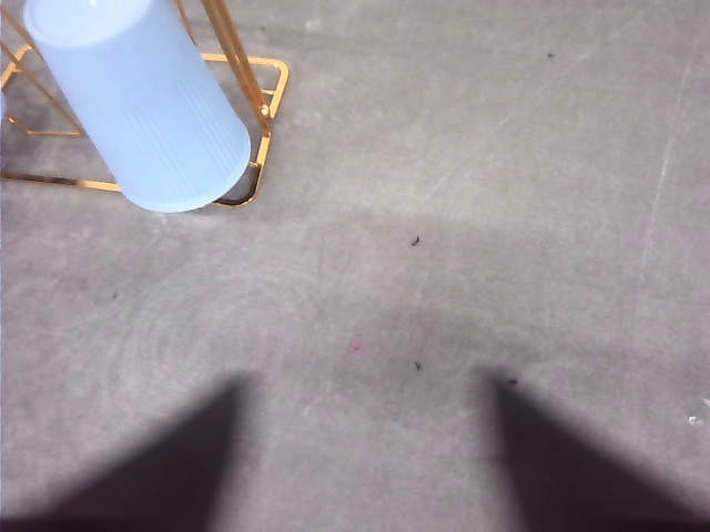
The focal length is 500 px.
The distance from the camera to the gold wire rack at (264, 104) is 0.353 m.
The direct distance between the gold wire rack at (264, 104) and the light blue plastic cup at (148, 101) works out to 0.130 m.
